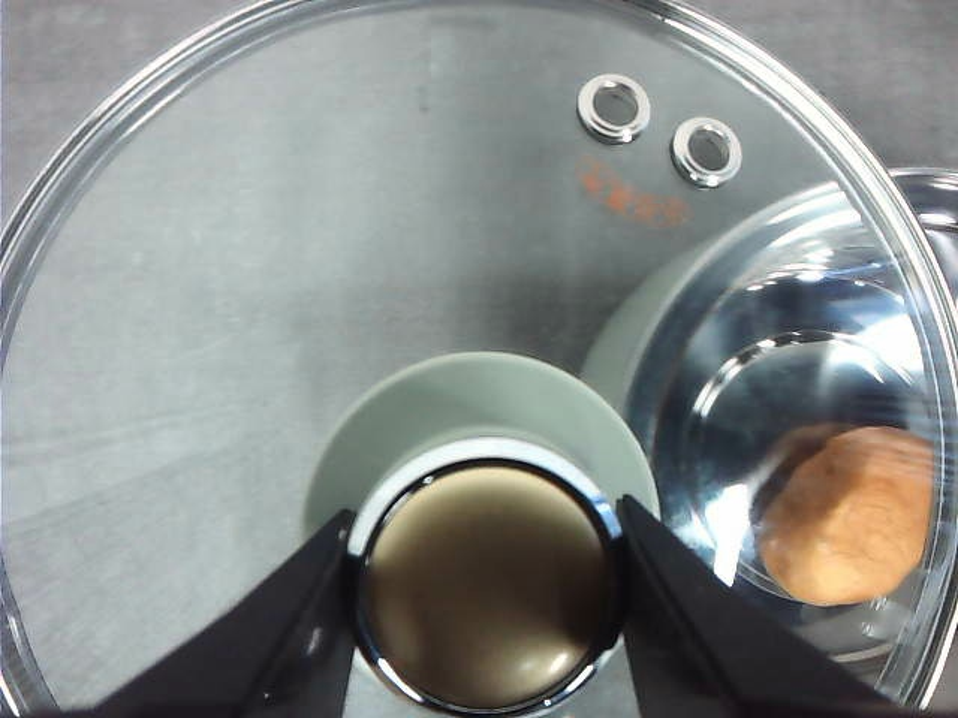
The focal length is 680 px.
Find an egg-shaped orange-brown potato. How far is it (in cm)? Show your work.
Position in the image: (849, 513)
Edge pixels: (844, 433), (844, 603)
Apparent span = 603 − 433 = 170 px
Physical span ≈ 7.4 cm
Depth = focal length × physical span / apparent span = 680 × 7.4 / 170 = 29.6 cm
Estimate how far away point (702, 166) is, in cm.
40.3
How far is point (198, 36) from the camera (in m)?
0.152
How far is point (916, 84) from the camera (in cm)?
40.5
